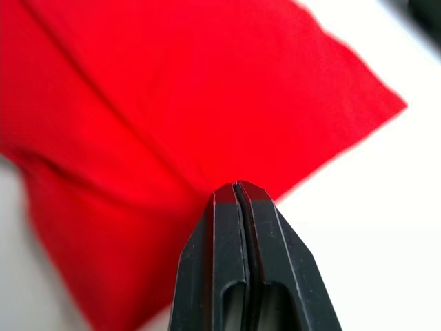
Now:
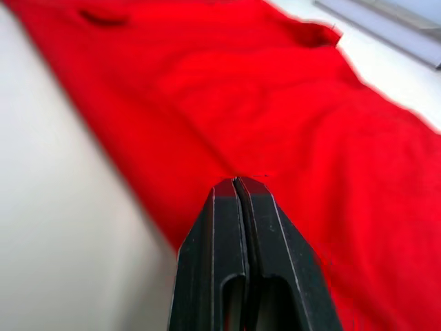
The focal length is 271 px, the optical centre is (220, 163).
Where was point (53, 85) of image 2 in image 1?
out of view
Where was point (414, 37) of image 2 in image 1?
out of view
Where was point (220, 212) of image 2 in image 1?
on the gripper
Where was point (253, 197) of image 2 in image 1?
on the gripper
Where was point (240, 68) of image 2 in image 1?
out of view
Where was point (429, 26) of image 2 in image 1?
out of view
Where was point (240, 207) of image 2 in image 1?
on the gripper
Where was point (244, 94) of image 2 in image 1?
out of view
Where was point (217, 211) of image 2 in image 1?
on the gripper
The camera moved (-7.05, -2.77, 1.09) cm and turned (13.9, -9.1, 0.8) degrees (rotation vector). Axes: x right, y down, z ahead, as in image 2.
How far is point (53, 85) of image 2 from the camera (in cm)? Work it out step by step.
Match in image 1: out of view, so can't triangulate
Depth ≈ 15.9 cm
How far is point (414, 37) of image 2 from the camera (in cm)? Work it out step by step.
Match in image 1: out of view, so can't triangulate
Depth ≈ 41.7 cm
